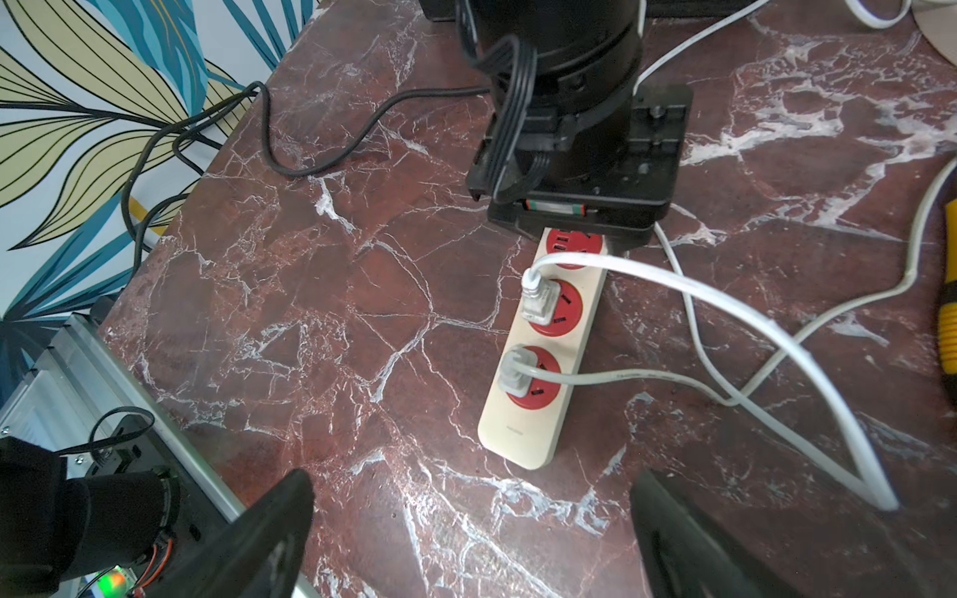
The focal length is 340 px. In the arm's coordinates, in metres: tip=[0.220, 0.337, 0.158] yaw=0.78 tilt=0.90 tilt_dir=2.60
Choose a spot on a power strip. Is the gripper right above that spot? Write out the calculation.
Power strip: at (520, 424)
Spot straight below the gripper: (531, 466)
Offset right in the picture ≈ -0.005 m
Offset up in the picture ≈ 0.022 m
Picture right, in the arm's axes = (cos(yaw), sin(yaw)) = (cos(0.78), sin(0.78)) = (0.711, 0.703)
Picture up, in the arm's axes = (-sin(yaw), cos(yaw)) = (-0.703, 0.711)
Move = offset right * picture right + offset up * picture up = -0.005 * (0.711, 0.703) + 0.022 * (-0.703, 0.711) = (-0.019, 0.012) m
New position = tip + move = (0.220, 0.337) + (-0.019, 0.012) = (0.201, 0.349) m
Distance to move = sqrt((-0.019)^2 + 0.012^2) = 0.022 m
Lined up (within 0.02 m)? 0.022 >= 0.02, so no
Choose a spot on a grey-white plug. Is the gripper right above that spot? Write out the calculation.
Grey-white plug: at (540, 289)
Spot straight below the gripper: (531, 466)
Offset right in the picture ≈ 0.016 m
Offset up in the picture ≈ 0.091 m
Picture right, in the arm's axes = (cos(yaw), sin(yaw)) = (cos(0.78), sin(0.78)) = (0.711, 0.703)
Picture up, in the arm's axes = (-sin(yaw), cos(yaw)) = (-0.703, 0.711)
Move = offset right * picture right + offset up * picture up = 0.016 * (0.711, 0.703) + 0.091 * (-0.703, 0.711) = (-0.053, 0.076) m
New position = tip + move = (0.220, 0.337) + (-0.053, 0.076) = (0.167, 0.413) m
Distance to move = sqrt((-0.053)^2 + 0.076^2) = 0.093 m
Lined up (within 0.02 m)? 0.093 >= 0.02, so no
